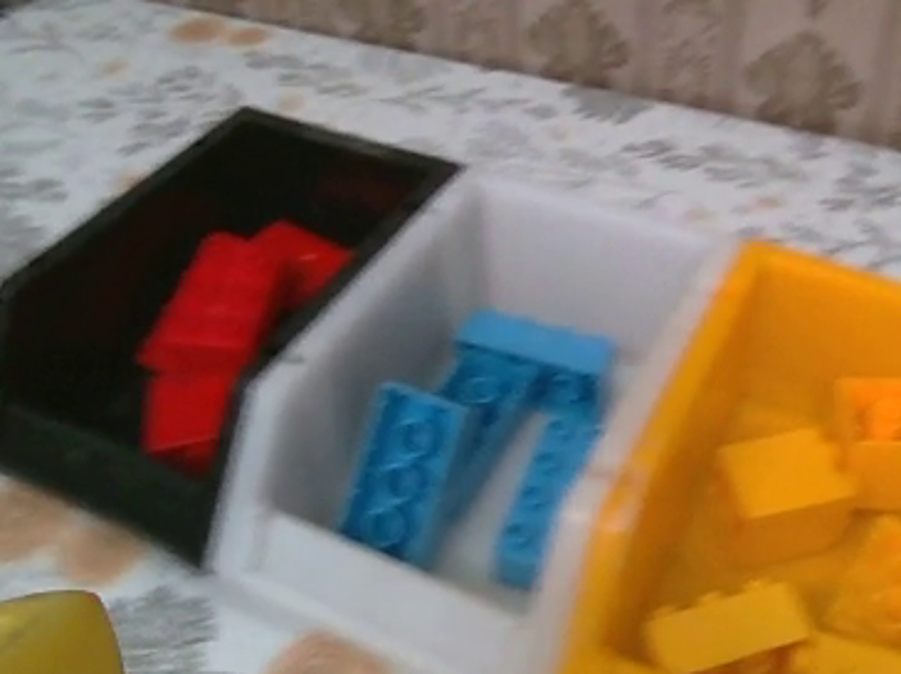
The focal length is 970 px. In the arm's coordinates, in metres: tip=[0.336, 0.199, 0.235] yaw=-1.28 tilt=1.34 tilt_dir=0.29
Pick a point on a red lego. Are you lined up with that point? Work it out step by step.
Red lego: pixel (211, 329)
Going straight down, the gripper lands: below the picture
Offset right in the picture ≈ -0.147 m
Offset up in the picture ≈ 0.229 m
Picture right, in the arm's axes = (cos(yaw), sin(yaw)) = (cos(-1.28), sin(-1.28)) = (0.287, -0.958)
Picture up, in the arm's axes = (-sin(yaw), cos(yaw)) = (0.958, 0.287)
Move = offset right × picture right + offset up × picture up = -0.147 × (0.287, -0.958) + 0.229 × (0.958, 0.287) = (0.177, 0.207) m
New position = tip + move = (0.336, 0.199) + (0.177, 0.207) = (0.513, 0.406) m
Distance to move = √(0.177² + 0.207²) = 0.272 m
Lined up (within 0.02 m)? 0.272 ≥ 0.02, so no
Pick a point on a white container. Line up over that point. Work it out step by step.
White container: pixel (502, 243)
Going straight down, the gripper lands: below the picture
Offset right in the picture ≈ -0.036 m
Offset up in the picture ≈ 0.275 m
Picture right, in the arm's axes = (cos(yaw), sin(yaw)) = (cos(-1.28), sin(-1.28)) = (0.287, -0.958)
Picture up, in the arm's axes = (-sin(yaw), cos(yaw)) = (0.958, 0.287)
Move = offset right × picture right + offset up × picture up = -0.036 × (0.287, -0.958) + 0.275 × (0.958, 0.287) = (0.253, 0.113) m
New position = tip + move = (0.336, 0.199) + (0.253, 0.113) = (0.589, 0.312) m
Distance to move = √(0.253² + 0.113²) = 0.277 m
Already lined up (within 0.02 m)? 0.277 ≥ 0.02, so no
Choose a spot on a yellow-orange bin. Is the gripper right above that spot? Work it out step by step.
Yellow-orange bin: pixel (798, 322)
Going straight down, the gripper lands: below the picture
Offset right in the picture ≈ 0.079 m
Offset up in the picture ≈ 0.221 m
Picture right, in the arm's axes = (cos(yaw), sin(yaw)) = (cos(-1.28), sin(-1.28)) = (0.287, -0.958)
Picture up, in the arm's axes = (-sin(yaw), cos(yaw)) = (0.958, 0.287)
Move = offset right × picture right + offset up × picture up = 0.079 × (0.287, -0.958) + 0.221 × (0.958, 0.287) = (0.234, -0.012) m
New position = tip + move = (0.336, 0.199) + (0.234, -0.012) = (0.570, 0.187) m
Distance to move = √(0.234² + (-0.012)²) = 0.234 m
Lined up (within 0.02 m)? 0.234 ≥ 0.02, so no
